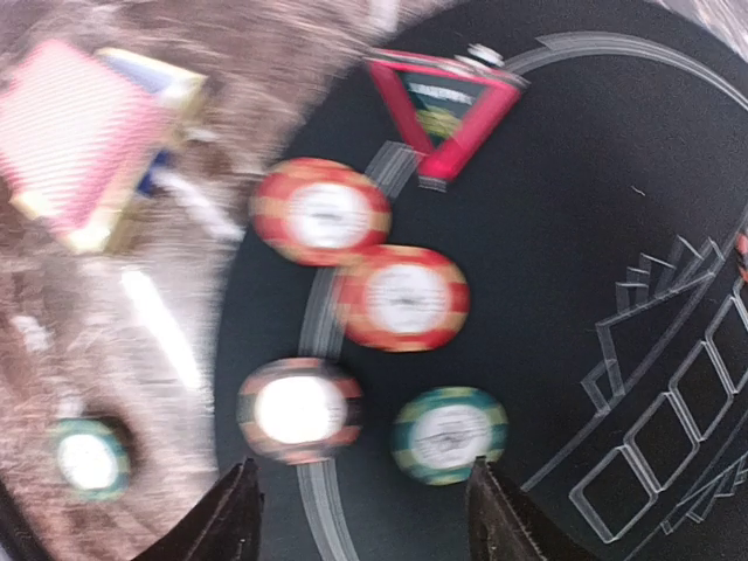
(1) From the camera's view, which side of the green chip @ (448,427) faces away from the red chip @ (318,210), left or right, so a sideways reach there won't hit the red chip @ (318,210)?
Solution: Right.
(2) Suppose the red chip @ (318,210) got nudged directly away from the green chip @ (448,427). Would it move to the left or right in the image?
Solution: Left.
